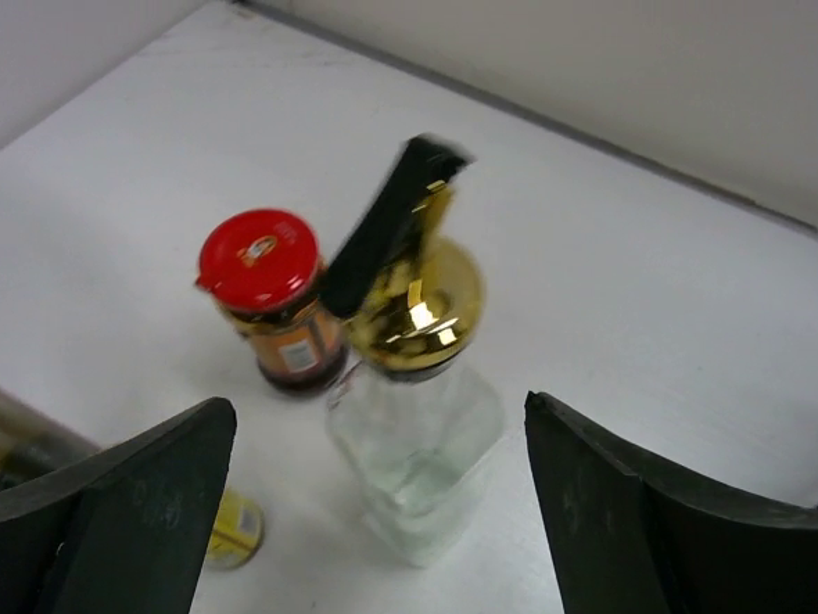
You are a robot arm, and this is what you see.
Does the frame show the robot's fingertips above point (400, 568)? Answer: Yep.
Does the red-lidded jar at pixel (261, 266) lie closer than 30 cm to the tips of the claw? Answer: Yep.
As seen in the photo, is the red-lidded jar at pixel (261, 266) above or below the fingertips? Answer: Above.
